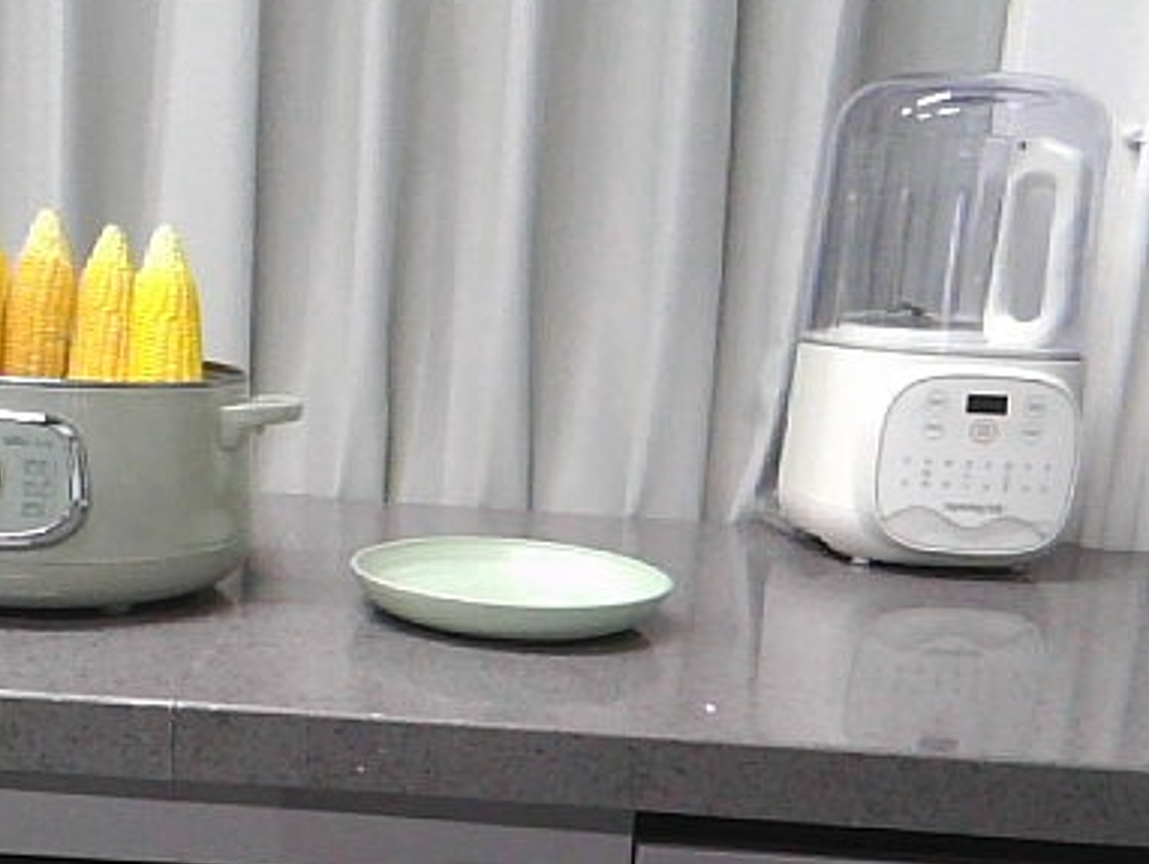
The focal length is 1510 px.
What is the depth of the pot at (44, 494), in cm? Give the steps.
Actual size ~ 12.2 cm
Opposite edges: (39, 605), (51, 379)
Apparent size = sqrt((51 - 39)**2 + (605 - 379)**2) = 226 px
Distance from the camera = focal length * actual size / apparent size = 1510 * 12.2 / 226 = 81.5 cm
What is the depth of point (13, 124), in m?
1.287
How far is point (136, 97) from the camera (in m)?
1.283
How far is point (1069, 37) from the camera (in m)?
1.250
